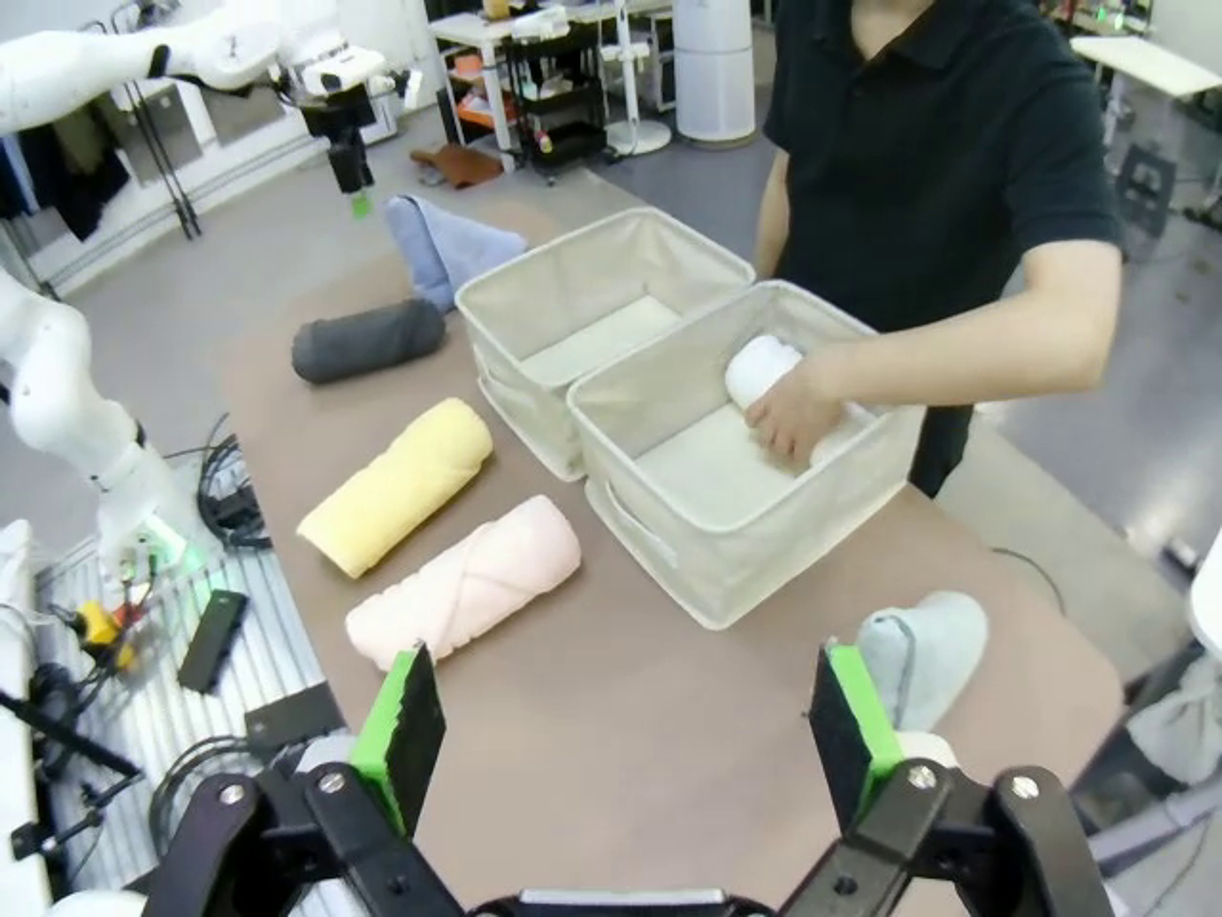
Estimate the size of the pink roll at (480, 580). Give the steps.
True span ≈ 21.3 cm
Opposite edges: (364, 654), (567, 525)
Span in the image = √((567 − 364)² + (654 − 525)²) = 241 px
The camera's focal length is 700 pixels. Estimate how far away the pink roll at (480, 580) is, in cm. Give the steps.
Depth = focal length × true span / span in the image = 700 × 21.3 / 241 = 61.9 cm
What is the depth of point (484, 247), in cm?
96.3
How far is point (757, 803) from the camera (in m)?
0.505
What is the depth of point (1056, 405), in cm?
187.9
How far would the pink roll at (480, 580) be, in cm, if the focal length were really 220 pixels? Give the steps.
Depth = focal length × true span / span in the image = 220 × 21.3 / 241 = 19.4 cm
